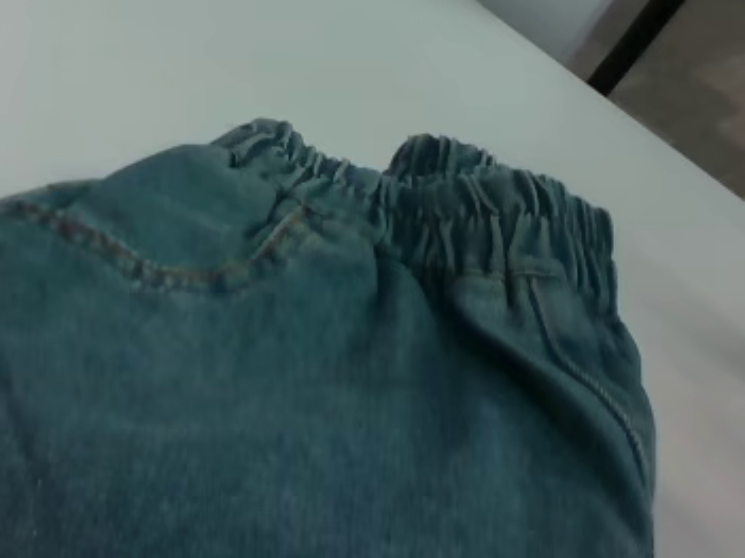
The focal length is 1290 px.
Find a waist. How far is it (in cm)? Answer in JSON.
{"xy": [480, 217], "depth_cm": 40.4}
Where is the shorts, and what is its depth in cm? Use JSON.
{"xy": [215, 444], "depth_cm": 30.1}
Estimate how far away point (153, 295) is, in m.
0.338
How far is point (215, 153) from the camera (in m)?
0.402
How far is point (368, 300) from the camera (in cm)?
38.2
